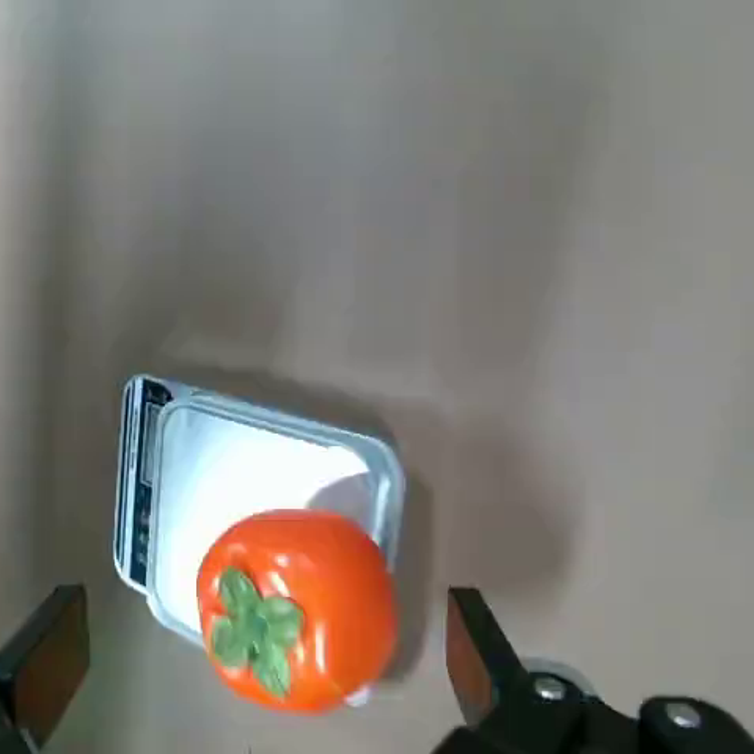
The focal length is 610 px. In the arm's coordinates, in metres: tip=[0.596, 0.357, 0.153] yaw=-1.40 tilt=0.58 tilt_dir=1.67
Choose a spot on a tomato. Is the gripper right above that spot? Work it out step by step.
Tomato: at (297, 613)
Where the gripper would land: (470, 473)
Error right in the picture: about -0.032 m
Error up in the picture: about -0.037 m
Picture right, in the arm's axes = (cos(yaw), sin(yaw)) = (cos(-1.40), sin(-1.40)) = (0.170, -0.985)
Picture up, in the arm's axes = (-sin(yaw), cos(yaw)) = (0.985, 0.170)
Move = error right * picture right + error up * picture up = -0.032 * (0.170, -0.985) + (-0.037) * (0.985, 0.170) = (-0.042, 0.025) m
Goal = tip + move = (0.596, 0.357) + (-0.042, 0.025) = (0.554, 0.382) m
Length of the move = sqrt((-0.042)^2 + 0.025^2) = 0.049 m
Lined up (within 0.02 m)? 0.049 >= 0.02, so no
